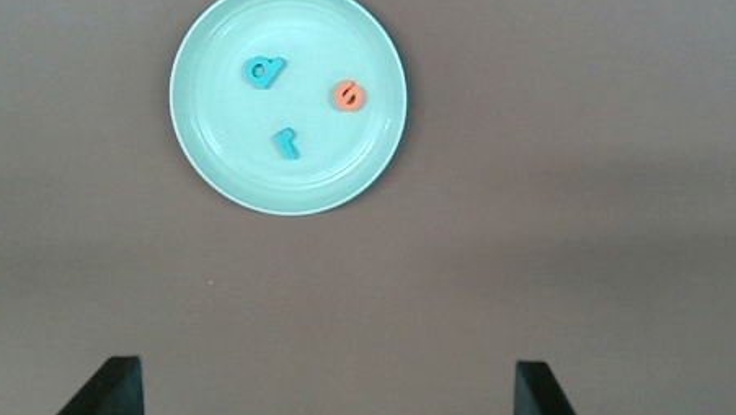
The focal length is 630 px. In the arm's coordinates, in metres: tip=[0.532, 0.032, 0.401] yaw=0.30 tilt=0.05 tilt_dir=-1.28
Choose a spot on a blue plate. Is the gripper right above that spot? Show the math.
Blue plate: at (276, 146)
Going straight down, the gripper lands at: (359, 137)
Error right in the picture ≈ -0.074 m
Error up in the picture ≈ -0.008 m
Picture right, in the arm's axes = (cos(yaw), sin(yaw)) = (cos(0.30), sin(0.30)) = (0.955, 0.296)
Picture up, in the arm's axes = (-sin(yaw), cos(yaw)) = (-0.296, 0.955)
Move = error right × picture right + error up × picture up = -0.074 × (0.955, 0.296) + (-0.008) × (-0.296, 0.955) = (-0.068, -0.030) m
Target = tip + move = (0.532, 0.032) + (-0.068, -0.030) = (0.464, 0.002) m
Distance to move = √((-0.068)² + (-0.030)²) = 0.074 m
Lined up (within 0.02 m)? 0.074 ≥ 0.02, so no
